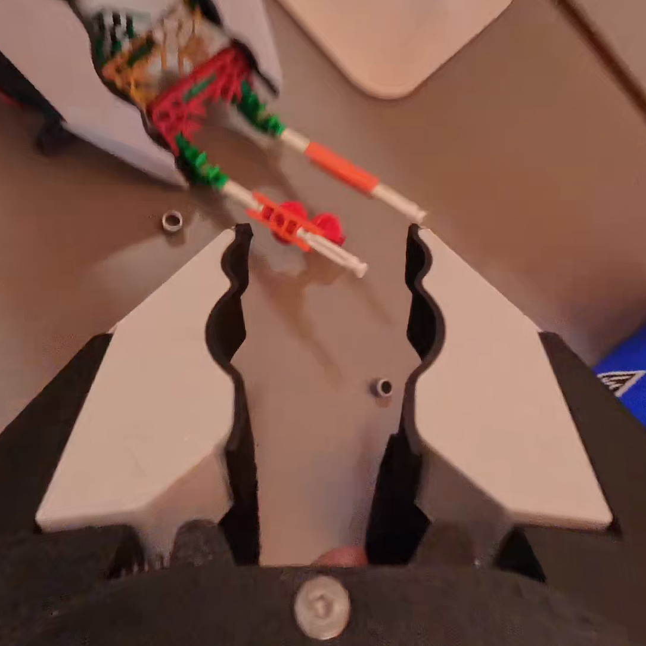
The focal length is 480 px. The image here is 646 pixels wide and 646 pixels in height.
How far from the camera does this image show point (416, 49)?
11.06 inches

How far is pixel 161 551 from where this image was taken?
0.229 ft

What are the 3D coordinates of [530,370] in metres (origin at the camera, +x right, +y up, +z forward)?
(0.036, -0.007, 0.085)

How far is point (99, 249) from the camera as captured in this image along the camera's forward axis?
0.212 m

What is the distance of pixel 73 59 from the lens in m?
0.151

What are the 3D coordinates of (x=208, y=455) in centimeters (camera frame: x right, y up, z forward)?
(-1.6, -1.8, 7.1)

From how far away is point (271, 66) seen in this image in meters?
0.194

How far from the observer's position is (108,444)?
7.3 centimetres

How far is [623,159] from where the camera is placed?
336mm

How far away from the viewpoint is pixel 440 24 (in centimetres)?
28.9

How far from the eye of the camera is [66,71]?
152 mm

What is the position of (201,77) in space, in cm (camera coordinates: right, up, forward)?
(-4.9, 10.1, 18.5)
